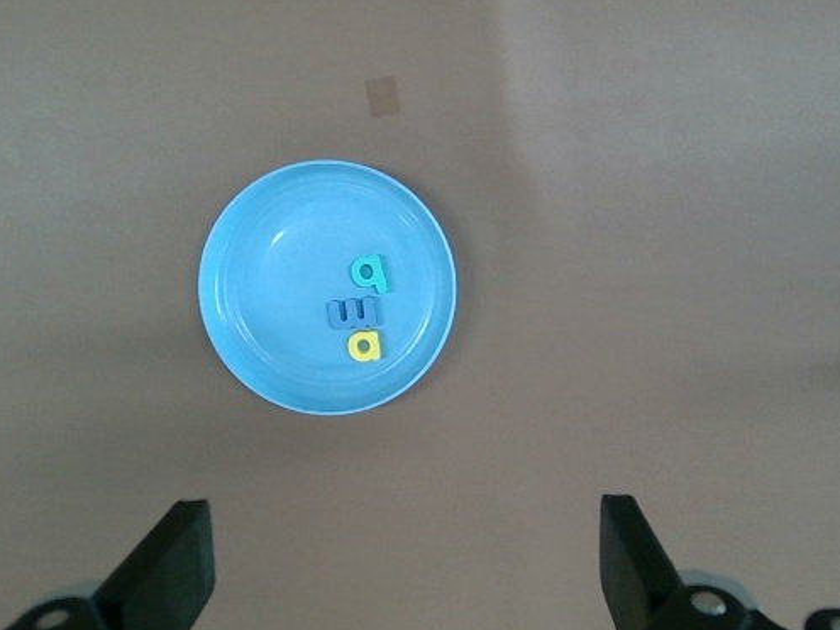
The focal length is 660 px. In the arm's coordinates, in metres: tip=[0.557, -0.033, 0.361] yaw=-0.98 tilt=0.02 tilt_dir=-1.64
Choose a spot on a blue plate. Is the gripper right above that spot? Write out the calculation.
Blue plate: pixel (327, 287)
Going straight down, the gripper lands at: (432, 295)
Offset right in the picture ~ -0.084 m
Offset up in the picture ~ 0.008 m
Picture right, in the arm's axes = (cos(yaw), sin(yaw)) = (cos(-0.98), sin(-0.98)) = (0.557, -0.830)
Picture up, in the arm's axes = (-sin(yaw), cos(yaw)) = (0.830, 0.557)
Move = offset right * picture right + offset up * picture up = -0.084 * (0.557, -0.830) + 0.008 * (0.830, 0.557) = (-0.040, 0.074) m
Target = tip + move = (0.557, -0.033) + (-0.040, 0.074) = (0.517, 0.041) m
Length of the move = sqrt((-0.040)**2 + 0.074**2) = 0.084 m
Lined up (within 0.02 m)? 0.084 >= 0.02, so no
